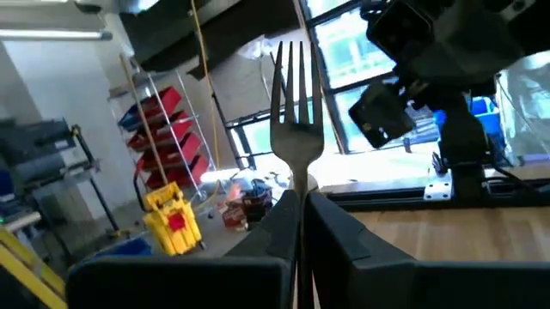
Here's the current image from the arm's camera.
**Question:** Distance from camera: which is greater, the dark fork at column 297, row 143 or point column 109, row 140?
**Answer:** Point column 109, row 140.

